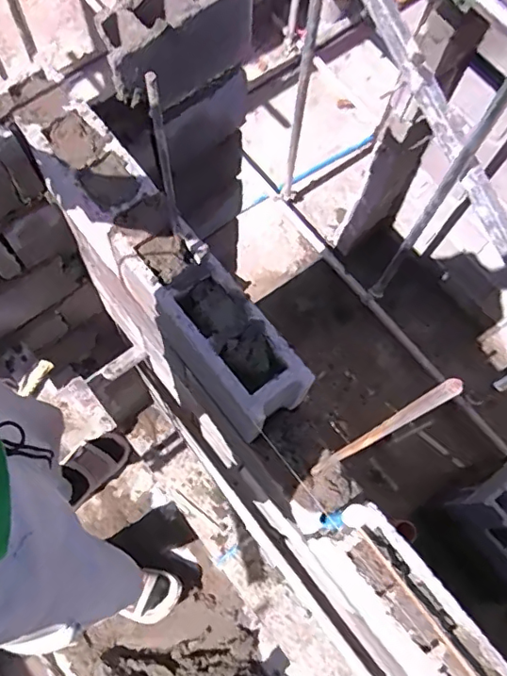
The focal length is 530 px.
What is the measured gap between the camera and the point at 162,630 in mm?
1162

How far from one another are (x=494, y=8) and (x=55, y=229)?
1228 mm

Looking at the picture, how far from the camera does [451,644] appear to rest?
34.77 inches

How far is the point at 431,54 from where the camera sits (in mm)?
1920

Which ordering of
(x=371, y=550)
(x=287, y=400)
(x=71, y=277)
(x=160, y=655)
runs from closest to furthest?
(x=287, y=400) → (x=371, y=550) → (x=160, y=655) → (x=71, y=277)

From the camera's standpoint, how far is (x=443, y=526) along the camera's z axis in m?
2.54

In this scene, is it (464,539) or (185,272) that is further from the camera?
(464,539)

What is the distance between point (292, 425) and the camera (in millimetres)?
956

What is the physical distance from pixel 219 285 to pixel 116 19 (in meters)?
0.59

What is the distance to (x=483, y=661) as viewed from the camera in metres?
0.89

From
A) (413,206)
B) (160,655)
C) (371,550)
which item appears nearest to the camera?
(371,550)

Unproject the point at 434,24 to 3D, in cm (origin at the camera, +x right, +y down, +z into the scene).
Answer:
(56.8, -98.5, 180.3)

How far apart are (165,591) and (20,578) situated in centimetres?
72.3

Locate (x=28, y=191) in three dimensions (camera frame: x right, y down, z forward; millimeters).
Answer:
(-459, -296, 1081)

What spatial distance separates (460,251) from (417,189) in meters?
0.35

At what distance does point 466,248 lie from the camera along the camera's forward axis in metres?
2.58

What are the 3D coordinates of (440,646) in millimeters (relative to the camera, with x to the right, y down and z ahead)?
(309, 513, 879)

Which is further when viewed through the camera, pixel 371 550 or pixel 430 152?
pixel 430 152

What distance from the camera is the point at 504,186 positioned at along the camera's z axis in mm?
2118

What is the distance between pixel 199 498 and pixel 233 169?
165.1cm

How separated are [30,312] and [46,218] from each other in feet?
1.14

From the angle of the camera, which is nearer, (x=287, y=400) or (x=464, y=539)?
(x=287, y=400)

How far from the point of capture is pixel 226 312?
0.86 m
